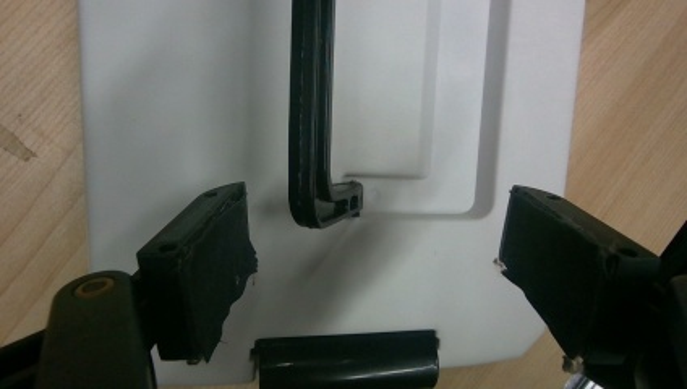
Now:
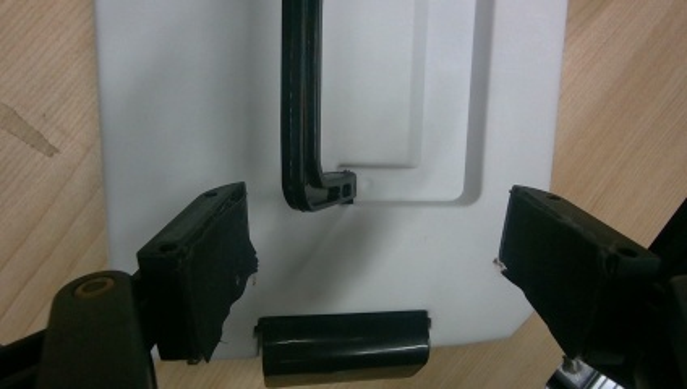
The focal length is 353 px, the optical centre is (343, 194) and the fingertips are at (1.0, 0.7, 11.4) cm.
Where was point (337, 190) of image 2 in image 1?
[345, 203]
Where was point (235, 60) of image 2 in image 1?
[235, 60]
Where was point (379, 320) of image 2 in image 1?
[385, 340]
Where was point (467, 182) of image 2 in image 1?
[479, 193]
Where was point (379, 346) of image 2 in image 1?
[386, 367]
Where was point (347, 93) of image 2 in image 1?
[355, 99]
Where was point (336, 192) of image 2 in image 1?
[343, 205]
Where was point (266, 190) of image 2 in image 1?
[268, 201]
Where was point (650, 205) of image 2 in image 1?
[659, 216]
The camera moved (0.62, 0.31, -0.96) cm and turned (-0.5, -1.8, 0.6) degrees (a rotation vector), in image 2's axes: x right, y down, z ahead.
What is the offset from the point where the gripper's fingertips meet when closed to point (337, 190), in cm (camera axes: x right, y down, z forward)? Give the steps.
In image 1: (345, 203)
Lens distortion: small
Corrected for the turn = (345, 203) rotated by (0.5, 1.8, -0.6) degrees = (356, 200)
Parallax in x = 356 − 337 = 19 px
Pixels from centre = 356 − 343 = 13 px
Depth = (focal length × move right − pixels from centre × move ahead) ÷ parallax = (353 × 0.62 − 13 × (-0.96)) ÷ 19 = (218.86 − (-12.48)) ÷ 19 = 231.34 ÷ 19 = 12.2 cm
Right of the camera = (x − centre x) × depth ÷ focal length = (337 − 343) × 12.2 ÷ 353 = -0.2 cm
Down from the camera = (y − centre y) × depth ÷ focal length = (190 − 194) × 12.2 ÷ 353 = -0.1 cm
From the fingertips = (right, down, depth) − fingertips = (-0.2, -0.1, 12.2) − (1.0, 0.7, 11.4) = (-1.2, -0.8, 0.8) cm
Between the fingers? maybe
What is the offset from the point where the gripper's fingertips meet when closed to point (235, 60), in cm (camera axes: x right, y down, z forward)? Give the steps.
In image 1: (235, 60)
Lens distortion: small
Corrected for the turn = (235, 60) rotated by (0.5, 1.8, -0.6) degrees = (245, 59)
Parallax in x = 245 − 235 = 10 px
Pixels from centre = 245 − 343 = -98 px
Depth = (focal length × move right − pixels from centre × move ahead) ÷ parallax = (353 × 0.62 − (-98) × (-0.96)) ÷ 10 = (218.86 − 94.08) ÷ 10 = 124.78 ÷ 10 = 12.5 cm
Right of the camera = (x − centre x) × depth ÷ focal length = (235 − 343) × 12.5 ÷ 353 = -3.8 cm
Down from the camera = (y − centre y) × depth ÷ focal length = (60 − 194) × 12.5 ÷ 353 = -4.7 cm
From the fingertips = (right, down, depth) − fingertips = (-3.8, -4.7, 12.5) − (1.0, 0.7, 11.4) = (-4.8, -5.4, 1.1) cm
Between the fingers? no
